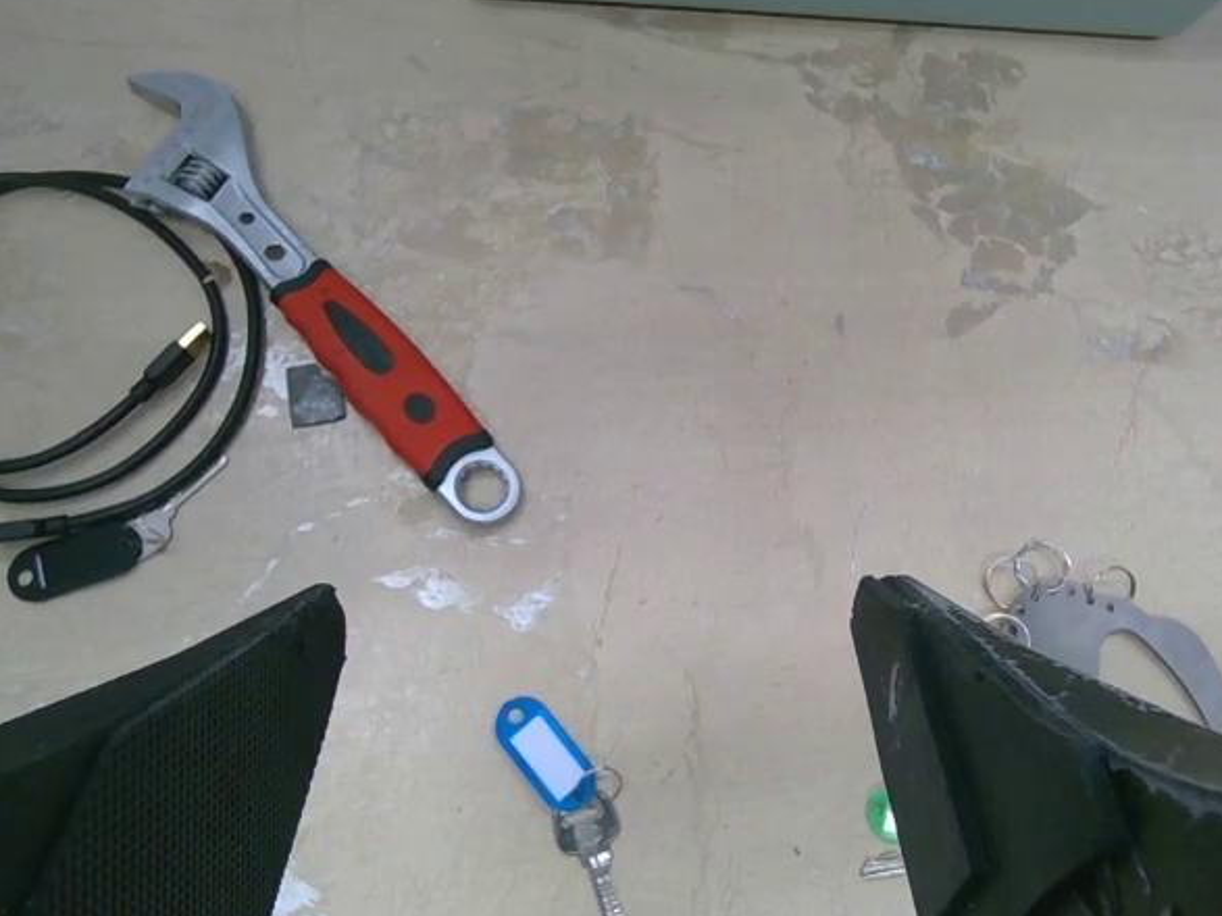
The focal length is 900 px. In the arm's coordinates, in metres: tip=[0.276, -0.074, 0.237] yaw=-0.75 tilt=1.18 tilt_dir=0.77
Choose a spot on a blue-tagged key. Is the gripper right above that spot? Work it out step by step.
Blue-tagged key: pixel (540, 746)
Spot straight below the gripper: (570, 686)
Error right in the picture: about -0.011 m
Error up in the picture: about -0.023 m
Picture right, in the arm's axes = (cos(yaw), sin(yaw)) = (cos(-0.75), sin(-0.75)) = (0.732, -0.682)
Picture up, in the arm's axes = (-sin(yaw), cos(yaw)) = (0.682, 0.732)
Move = error right * picture right + error up * picture up = -0.011 * (0.732, -0.682) + (-0.023) * (0.682, 0.732) = (-0.024, -0.009) m
Target = tip + move = (0.276, -0.074) + (-0.024, -0.009) = (0.252, -0.083) m
Length of the move = sqrt((-0.024)^2 + (-0.009)^2) = 0.026 m
Lined up (within 0.02 m)? 0.026 >= 0.02, so no
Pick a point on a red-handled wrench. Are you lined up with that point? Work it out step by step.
Red-handled wrench: pixel (196, 180)
Spot straight below the gripper: (570, 686)
Error right in the picture: about -0.169 m
Error up in the picture: about 0.208 m
Picture right, in the arm's axes = (cos(yaw), sin(yaw)) = (cos(-0.75), sin(-0.75)) = (0.732, -0.682)
Picture up, in the arm's axes = (-sin(yaw), cos(yaw)) = (0.682, 0.732)
Move = error right * picture right + error up * picture up = -0.169 * (0.732, -0.682) + 0.208 * (0.682, 0.732) = (0.018, 0.268) m
Target = tip + move = (0.276, -0.074) + (0.018, 0.268) = (0.294, 0.194) m
Length of the move = sqrt(0.018^2 + 0.268^2) = 0.269 m
Lined up (within 0.02 m)? 0.269 >= 0.02, so no
